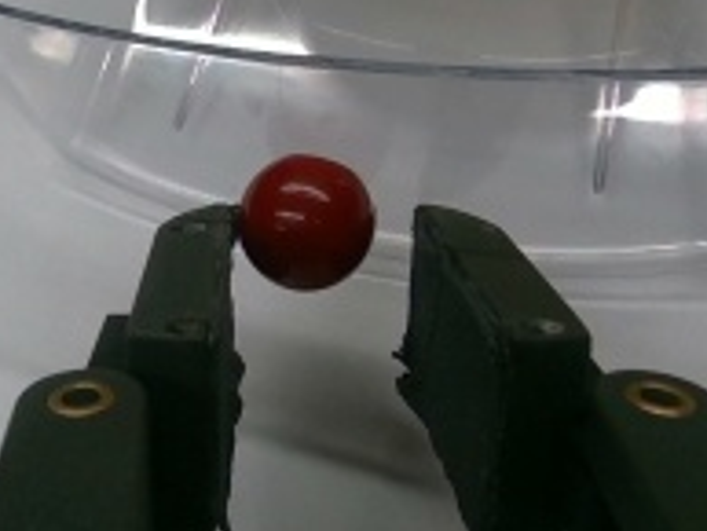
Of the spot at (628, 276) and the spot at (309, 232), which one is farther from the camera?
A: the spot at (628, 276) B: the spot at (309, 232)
A

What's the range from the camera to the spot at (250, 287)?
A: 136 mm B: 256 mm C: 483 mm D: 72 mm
A

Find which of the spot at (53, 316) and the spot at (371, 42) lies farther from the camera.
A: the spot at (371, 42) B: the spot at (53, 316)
A

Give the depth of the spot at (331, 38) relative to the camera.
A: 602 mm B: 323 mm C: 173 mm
C

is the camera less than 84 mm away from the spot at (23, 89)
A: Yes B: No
B

